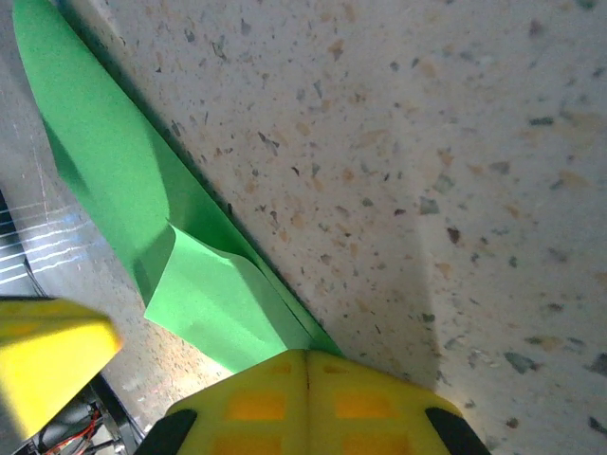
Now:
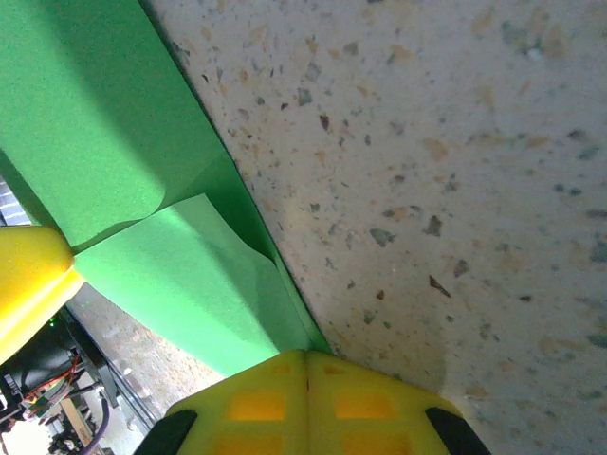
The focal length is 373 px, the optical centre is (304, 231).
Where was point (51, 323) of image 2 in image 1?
hidden
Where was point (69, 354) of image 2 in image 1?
[89, 408]
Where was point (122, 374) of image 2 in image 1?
[144, 432]
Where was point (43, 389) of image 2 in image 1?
[60, 447]
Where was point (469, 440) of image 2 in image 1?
on the gripper
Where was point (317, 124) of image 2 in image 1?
[442, 236]
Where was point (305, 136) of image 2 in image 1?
[425, 245]
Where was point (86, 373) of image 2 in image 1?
[104, 427]
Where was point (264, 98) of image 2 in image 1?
[372, 200]
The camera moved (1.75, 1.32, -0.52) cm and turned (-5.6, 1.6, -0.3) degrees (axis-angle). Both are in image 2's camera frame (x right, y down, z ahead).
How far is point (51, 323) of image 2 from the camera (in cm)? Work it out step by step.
Match in image 1: hidden, so can't triangulate
Depth ≈ 39.4 cm
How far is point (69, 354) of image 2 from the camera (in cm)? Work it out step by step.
Match in image 1: (89, 408)
Lens distortion: small
With the camera's turn undone = (89, 408) rotated by (5.6, -1.6, 0.3) degrees = (83, 367)
Disparity in x = 83 − 69 = 14 px
Pixels from centre = 83 − 304 = -221 px
Depth = (focal length × move right − pixels from centre × move ahead) ÷ disparity = (373 × 1.75 − (-221) × (-0.52)) ÷ 14 = (652.75 − 114.92) ÷ 14 = 537.83 ÷ 14 = 38.4 cm
